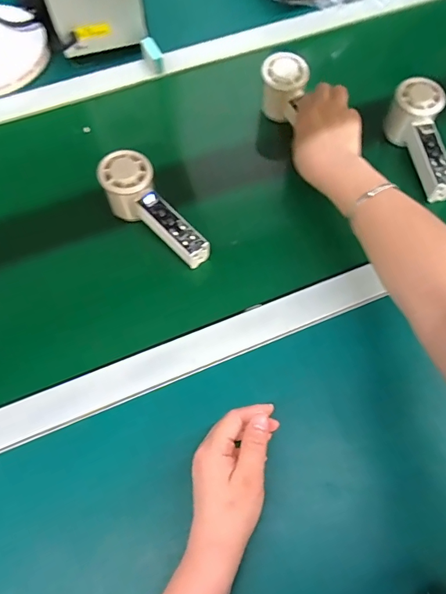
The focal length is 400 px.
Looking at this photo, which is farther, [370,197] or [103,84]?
[103,84]

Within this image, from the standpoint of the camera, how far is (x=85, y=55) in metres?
0.659

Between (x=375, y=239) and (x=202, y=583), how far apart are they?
0.335 meters

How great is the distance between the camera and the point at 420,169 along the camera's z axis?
1.721 feet

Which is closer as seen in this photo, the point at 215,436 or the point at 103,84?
the point at 215,436

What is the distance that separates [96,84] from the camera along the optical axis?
663mm

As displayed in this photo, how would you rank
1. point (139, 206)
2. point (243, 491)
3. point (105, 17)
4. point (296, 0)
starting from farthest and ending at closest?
1. point (296, 0)
2. point (105, 17)
3. point (139, 206)
4. point (243, 491)

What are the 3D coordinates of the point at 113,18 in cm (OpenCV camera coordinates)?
(-15.1, -38.3, 63.0)

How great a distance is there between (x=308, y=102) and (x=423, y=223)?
22.5 cm

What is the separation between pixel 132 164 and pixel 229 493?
0.369 m

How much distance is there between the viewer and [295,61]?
1.849 feet

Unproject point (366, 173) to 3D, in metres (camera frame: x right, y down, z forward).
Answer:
(0.151, -0.126, 0.442)

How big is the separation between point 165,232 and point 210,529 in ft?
1.020

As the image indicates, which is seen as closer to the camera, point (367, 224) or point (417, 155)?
point (367, 224)

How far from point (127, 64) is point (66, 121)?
17.7 cm

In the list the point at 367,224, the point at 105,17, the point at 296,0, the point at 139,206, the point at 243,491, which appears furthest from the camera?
the point at 296,0

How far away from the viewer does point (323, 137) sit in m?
0.470

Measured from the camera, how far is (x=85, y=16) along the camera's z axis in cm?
62.1

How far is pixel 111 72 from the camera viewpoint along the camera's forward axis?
656 millimetres

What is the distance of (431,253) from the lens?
1.138 ft

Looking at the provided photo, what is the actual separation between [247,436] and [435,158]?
417 mm

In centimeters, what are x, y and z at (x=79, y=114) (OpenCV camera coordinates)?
(-24.7, -30.9, 76.1)

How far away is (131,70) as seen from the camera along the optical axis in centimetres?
65.7
